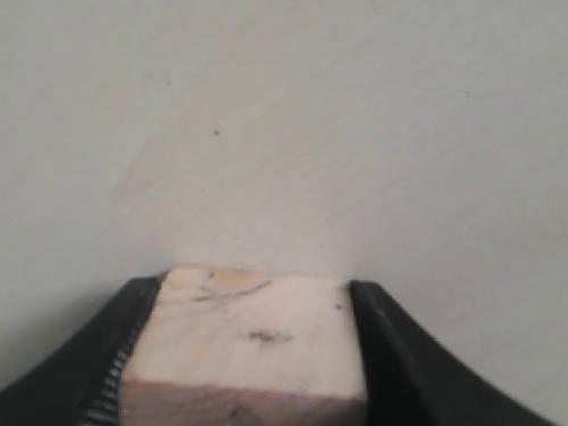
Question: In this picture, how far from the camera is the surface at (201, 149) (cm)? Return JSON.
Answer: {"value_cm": 11.7}

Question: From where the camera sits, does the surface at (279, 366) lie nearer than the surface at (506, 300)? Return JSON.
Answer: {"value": true}

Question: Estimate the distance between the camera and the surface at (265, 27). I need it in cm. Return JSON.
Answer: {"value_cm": 10.8}

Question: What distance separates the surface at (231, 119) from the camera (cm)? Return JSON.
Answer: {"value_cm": 11.5}

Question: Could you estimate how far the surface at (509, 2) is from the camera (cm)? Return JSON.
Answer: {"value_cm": 10.5}

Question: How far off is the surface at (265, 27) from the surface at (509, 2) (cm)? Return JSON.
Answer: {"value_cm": 4.5}

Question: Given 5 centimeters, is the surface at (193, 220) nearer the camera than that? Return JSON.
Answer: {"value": false}

